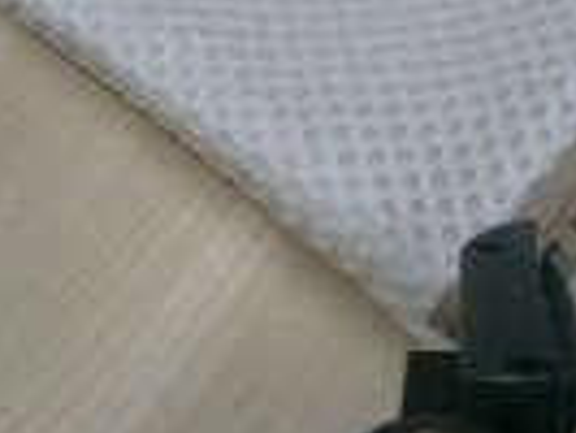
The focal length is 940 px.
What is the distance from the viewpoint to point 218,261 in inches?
5.77

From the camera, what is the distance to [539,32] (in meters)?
0.159

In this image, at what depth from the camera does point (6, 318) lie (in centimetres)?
14.2

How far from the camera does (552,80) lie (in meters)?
0.153

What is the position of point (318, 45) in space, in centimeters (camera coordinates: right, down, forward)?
(0.6, -2.9, 16.2)

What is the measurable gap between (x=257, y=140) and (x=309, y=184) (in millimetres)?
12

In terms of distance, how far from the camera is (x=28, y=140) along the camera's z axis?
0.510 feet

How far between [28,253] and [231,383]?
0.035 meters

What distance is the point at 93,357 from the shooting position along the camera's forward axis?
0.140 meters

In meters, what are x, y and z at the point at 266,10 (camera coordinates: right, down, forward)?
(-0.003, -0.035, 0.166)

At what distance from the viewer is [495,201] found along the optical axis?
13.7 cm

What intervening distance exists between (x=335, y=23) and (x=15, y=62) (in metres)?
0.051

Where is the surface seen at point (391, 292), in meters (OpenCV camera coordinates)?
(0.015, 0.011, 0.134)

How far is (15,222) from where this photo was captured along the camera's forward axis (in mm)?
149

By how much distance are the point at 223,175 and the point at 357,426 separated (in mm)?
45

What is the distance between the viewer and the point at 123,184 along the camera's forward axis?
152 millimetres
